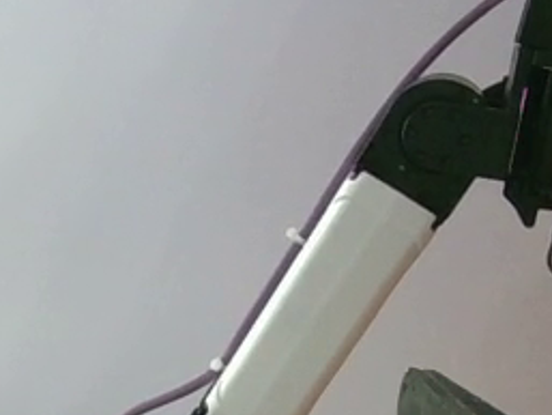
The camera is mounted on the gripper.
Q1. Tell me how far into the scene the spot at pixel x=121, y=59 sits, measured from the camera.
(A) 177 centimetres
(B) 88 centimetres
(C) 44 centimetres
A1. B

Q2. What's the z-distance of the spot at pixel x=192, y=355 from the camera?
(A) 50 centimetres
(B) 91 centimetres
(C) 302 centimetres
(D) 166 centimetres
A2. B

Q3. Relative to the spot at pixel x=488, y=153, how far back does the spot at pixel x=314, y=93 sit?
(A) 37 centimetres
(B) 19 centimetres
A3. A

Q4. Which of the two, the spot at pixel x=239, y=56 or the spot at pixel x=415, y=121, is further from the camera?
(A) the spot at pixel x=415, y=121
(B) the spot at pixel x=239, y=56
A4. B

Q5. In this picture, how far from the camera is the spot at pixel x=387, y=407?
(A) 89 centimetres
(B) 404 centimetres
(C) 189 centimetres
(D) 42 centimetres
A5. A

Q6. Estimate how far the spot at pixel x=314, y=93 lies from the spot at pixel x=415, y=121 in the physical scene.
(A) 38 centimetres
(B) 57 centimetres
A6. A

